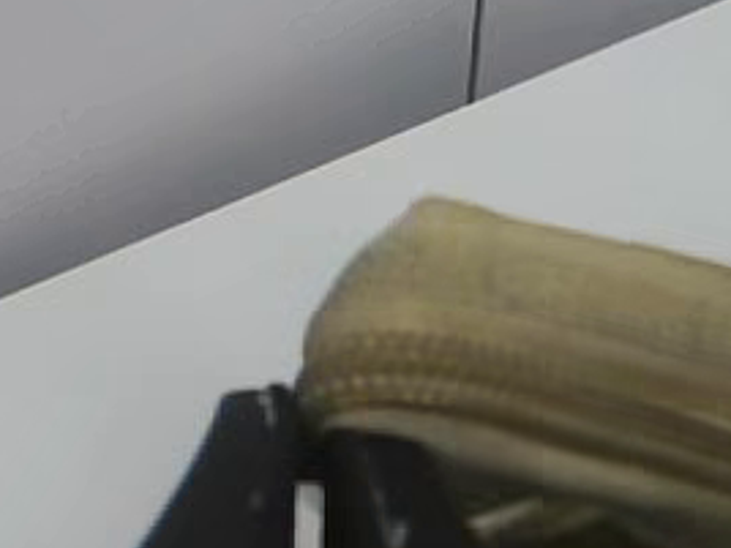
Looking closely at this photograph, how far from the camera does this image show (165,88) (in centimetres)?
52.0

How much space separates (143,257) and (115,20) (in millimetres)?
92

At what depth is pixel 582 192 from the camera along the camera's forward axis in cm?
54.9

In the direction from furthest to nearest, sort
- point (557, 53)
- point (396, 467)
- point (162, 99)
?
point (557, 53)
point (162, 99)
point (396, 467)

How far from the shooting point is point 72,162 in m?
0.51

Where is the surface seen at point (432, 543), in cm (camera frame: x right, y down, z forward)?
(0.4, 1.8, 9.3)

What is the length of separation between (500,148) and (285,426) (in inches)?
18.47

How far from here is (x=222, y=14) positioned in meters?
0.52

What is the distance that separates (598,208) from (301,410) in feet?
1.45

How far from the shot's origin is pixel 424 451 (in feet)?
0.36

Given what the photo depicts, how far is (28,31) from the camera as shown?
465 mm

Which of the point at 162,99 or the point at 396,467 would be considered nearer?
the point at 396,467

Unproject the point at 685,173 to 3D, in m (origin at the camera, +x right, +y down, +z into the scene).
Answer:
(0.131, -0.042, 0.560)

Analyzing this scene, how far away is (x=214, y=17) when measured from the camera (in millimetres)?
513

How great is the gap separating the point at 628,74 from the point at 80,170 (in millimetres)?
255

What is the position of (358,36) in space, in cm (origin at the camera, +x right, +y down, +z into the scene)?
(-0.3, -10.1, 56.8)

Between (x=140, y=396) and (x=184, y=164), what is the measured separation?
12.5 centimetres

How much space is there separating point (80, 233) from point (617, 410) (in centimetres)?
44.5

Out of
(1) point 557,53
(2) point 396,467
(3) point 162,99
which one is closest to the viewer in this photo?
(2) point 396,467

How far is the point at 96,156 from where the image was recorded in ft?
1.70

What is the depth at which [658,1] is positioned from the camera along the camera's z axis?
0.67 meters
